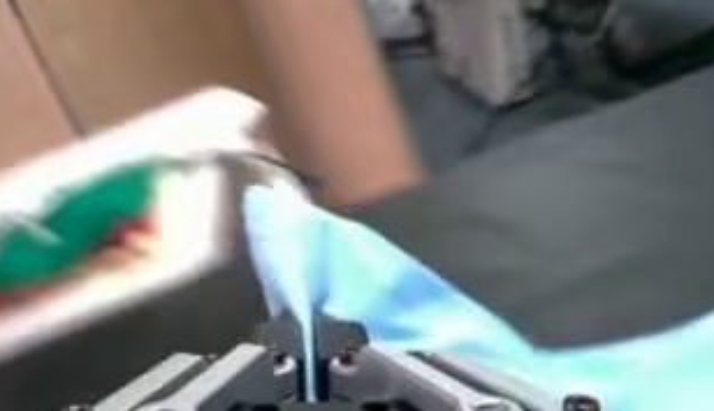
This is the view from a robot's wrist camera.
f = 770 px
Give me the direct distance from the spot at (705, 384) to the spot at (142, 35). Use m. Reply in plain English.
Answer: Straight-line distance, the spot at (705, 384) to the spot at (142, 35): 1.61 meters.
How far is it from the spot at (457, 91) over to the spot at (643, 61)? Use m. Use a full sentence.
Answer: A straight line from the spot at (457, 91) to the spot at (643, 61) would be 0.77 meters long.
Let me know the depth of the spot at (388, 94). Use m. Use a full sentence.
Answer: Measured from the camera, the spot at (388, 94) is 1.55 meters away.
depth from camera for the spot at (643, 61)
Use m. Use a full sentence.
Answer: The distance from the camera to the spot at (643, 61) is 2.54 meters.
